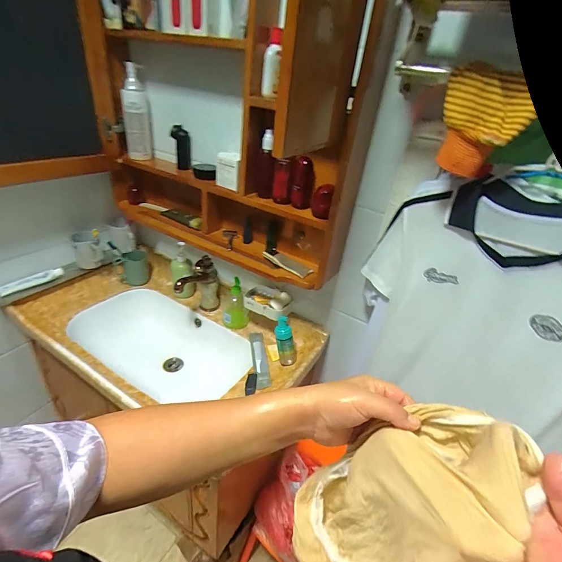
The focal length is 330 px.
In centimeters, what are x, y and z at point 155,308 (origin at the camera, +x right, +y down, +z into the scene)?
(-46.0, 10.2, 119.4)

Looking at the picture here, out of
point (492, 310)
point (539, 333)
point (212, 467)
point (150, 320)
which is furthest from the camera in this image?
point (150, 320)

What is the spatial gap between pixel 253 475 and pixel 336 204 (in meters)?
1.019

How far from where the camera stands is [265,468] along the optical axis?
1183mm

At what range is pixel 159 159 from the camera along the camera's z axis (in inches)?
43.34

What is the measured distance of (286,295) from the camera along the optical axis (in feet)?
3.326

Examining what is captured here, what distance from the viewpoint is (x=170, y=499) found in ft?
3.885

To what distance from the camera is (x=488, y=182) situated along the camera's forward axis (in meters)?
0.512

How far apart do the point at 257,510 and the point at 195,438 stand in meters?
0.993

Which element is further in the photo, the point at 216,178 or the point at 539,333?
the point at 216,178

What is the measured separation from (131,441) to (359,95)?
635mm

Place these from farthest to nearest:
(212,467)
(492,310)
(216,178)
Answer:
(216,178) > (492,310) > (212,467)

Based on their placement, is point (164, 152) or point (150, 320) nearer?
point (164, 152)

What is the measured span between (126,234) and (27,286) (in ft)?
1.147

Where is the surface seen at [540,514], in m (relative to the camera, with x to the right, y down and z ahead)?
(0.181, 0.162, 0.227)

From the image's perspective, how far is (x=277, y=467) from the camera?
3.772ft

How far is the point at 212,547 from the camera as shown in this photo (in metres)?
0.951

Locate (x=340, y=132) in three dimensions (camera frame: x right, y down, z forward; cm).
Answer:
(12.7, -31.9, 70.3)

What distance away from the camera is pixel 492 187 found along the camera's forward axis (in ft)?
1.689

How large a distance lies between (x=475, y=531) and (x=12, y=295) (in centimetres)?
126.1

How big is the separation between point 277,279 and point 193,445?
564mm

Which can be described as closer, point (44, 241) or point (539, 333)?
point (539, 333)

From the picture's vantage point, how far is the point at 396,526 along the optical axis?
0.910ft
